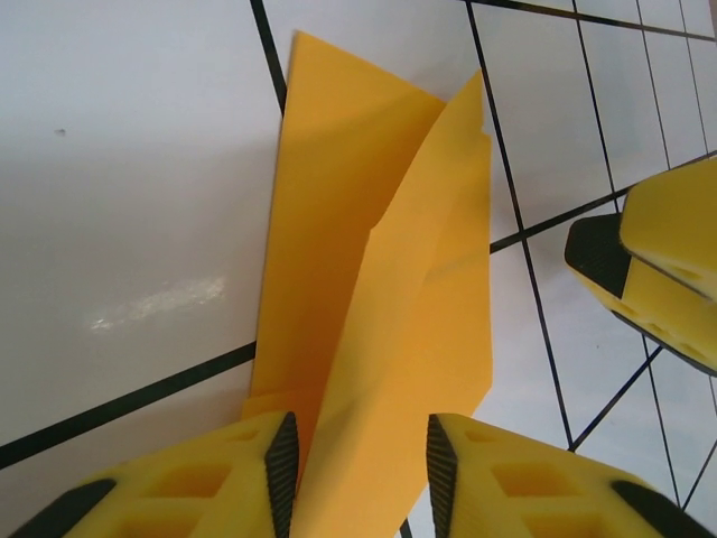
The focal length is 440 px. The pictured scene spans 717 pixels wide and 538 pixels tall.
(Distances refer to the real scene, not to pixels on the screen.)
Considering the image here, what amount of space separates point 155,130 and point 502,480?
100mm

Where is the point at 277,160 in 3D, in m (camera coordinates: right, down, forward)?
(-0.021, -0.030, 0.119)

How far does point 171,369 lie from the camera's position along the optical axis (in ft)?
0.32

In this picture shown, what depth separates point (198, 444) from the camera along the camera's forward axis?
7.6 cm

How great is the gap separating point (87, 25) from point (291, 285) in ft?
0.24

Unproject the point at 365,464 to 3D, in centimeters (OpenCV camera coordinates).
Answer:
(0.3, 5.6, 12.8)

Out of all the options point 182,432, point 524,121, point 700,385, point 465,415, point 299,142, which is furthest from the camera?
point 700,385

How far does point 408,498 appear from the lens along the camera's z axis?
137 mm

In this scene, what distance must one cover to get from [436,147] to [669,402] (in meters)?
0.24

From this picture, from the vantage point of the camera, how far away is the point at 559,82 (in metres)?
0.22

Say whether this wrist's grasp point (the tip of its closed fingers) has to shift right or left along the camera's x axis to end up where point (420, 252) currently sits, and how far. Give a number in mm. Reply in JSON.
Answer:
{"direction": "right", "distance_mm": 20}

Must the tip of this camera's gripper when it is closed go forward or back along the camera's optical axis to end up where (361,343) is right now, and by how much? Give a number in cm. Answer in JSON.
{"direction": "forward", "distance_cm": 3.5}

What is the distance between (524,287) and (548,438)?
6.6cm

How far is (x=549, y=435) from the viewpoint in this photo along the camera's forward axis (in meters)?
0.19

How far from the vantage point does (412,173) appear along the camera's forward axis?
0.478ft

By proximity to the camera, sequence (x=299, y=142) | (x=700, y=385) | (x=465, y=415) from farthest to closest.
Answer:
1. (x=700, y=385)
2. (x=465, y=415)
3. (x=299, y=142)

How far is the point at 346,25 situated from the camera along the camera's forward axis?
5.44 inches

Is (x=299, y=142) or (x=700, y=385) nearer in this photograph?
(x=299, y=142)

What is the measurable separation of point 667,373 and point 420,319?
22.2 centimetres

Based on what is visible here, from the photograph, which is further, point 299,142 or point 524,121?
point 524,121

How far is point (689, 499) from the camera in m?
0.28

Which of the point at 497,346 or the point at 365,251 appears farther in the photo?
the point at 497,346

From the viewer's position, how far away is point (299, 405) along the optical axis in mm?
117

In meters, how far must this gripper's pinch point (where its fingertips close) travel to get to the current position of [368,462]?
0.04

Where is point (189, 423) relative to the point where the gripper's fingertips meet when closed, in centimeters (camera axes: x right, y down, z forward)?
(-3.9, 0.0, 0.7)

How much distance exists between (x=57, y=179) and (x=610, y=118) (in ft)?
0.91

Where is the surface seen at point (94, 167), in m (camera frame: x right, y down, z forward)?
(-0.055, -0.022, 0.093)
